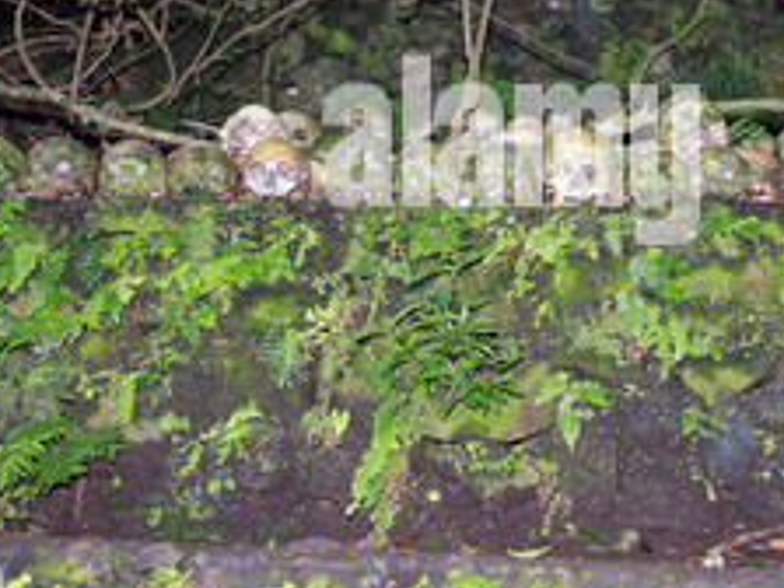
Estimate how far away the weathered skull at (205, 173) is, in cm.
345.9
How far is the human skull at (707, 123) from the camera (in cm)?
347.3
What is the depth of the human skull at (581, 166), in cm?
335.9
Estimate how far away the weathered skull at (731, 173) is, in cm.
333.6
